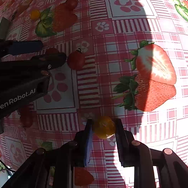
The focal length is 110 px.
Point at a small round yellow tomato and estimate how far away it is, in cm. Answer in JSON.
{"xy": [104, 127], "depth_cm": 10.6}
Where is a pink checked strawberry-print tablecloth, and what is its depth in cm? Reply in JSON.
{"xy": [159, 27], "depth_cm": 11.8}
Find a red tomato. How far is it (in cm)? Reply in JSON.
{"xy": [51, 50], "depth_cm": 13.5}
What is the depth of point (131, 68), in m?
0.12
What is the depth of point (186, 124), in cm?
11.3
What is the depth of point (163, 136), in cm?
11.7
